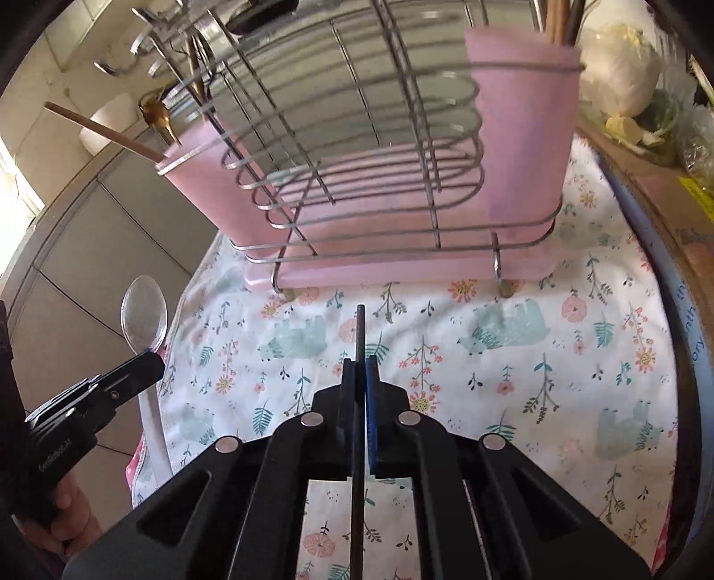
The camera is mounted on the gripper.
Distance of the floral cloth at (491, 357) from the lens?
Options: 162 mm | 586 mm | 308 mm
162 mm
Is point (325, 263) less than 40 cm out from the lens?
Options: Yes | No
Yes
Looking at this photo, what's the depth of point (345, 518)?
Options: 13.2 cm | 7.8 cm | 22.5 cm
13.2 cm
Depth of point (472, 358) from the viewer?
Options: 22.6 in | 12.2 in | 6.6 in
6.6 in
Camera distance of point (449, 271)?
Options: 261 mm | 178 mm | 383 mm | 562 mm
178 mm
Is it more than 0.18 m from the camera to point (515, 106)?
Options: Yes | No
No
